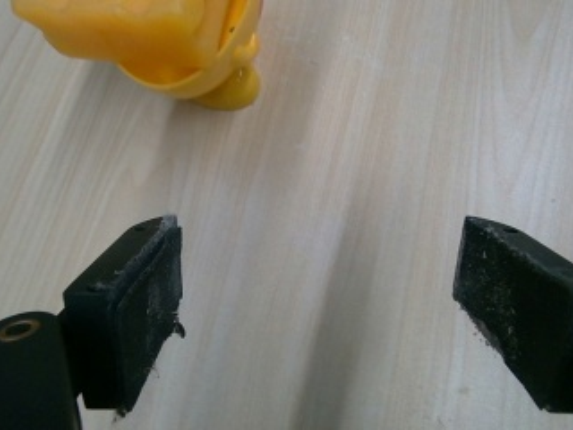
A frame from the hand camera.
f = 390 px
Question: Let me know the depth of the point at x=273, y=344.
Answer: Approximately 17.7 cm.

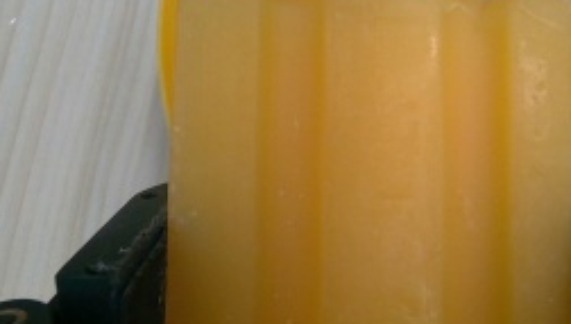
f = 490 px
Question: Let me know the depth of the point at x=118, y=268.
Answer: Approximately 6.8 cm.

